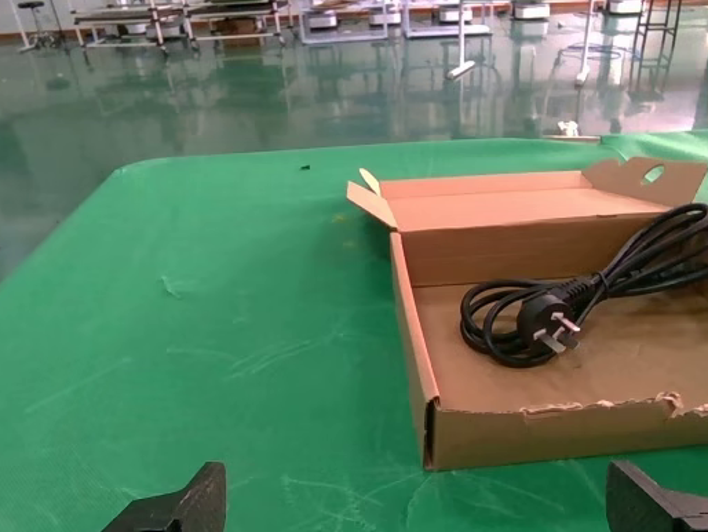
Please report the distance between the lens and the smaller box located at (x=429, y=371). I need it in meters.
The smaller box located at (x=429, y=371) sits about 0.285 m away.
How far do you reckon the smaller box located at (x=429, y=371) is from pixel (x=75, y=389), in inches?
It comes to 9.7 in.
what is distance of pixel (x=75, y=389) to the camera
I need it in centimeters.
Maybe 37.5 cm.
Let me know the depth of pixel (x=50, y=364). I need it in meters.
Approximately 0.402 m.
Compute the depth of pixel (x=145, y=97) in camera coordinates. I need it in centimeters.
Around 372.3 cm.
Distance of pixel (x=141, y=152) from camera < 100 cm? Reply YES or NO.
NO
